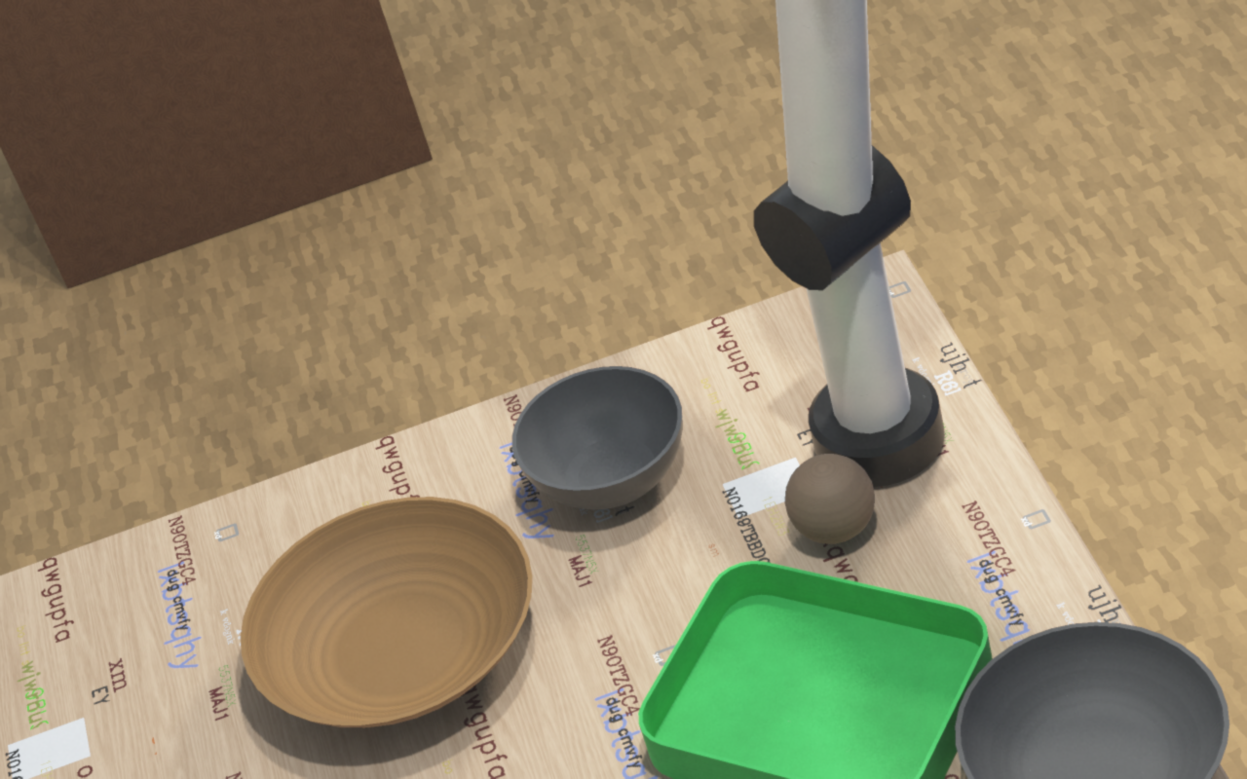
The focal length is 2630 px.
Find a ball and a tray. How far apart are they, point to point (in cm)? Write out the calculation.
Ball: pixel (829, 499), depth ≈ 162.9 cm
Tray: pixel (812, 681), depth ≈ 158.6 cm
Difference in the image plane ≈ 10.9 cm
Depth difference = 162.9 - 158.6 = 4.3 cm
Distance = √(difference in the image plane² + depth difference²) = √(10.9² + 4.3²) = 11.7 cm
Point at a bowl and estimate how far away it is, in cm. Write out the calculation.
Position in the image: (387, 612)
Edge pixels: (246, 670), (527, 555)
Span in pixels = √((527 - 246)² + (670 - 555)²) = 304 px
Real span ≈ 19.1 cm
Depth = focal length · real span / span in pixels = 2630 · 19.1 / 304 = 165.2 cm
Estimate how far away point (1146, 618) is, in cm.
261.9
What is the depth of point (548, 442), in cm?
176.4
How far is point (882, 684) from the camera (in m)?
1.573
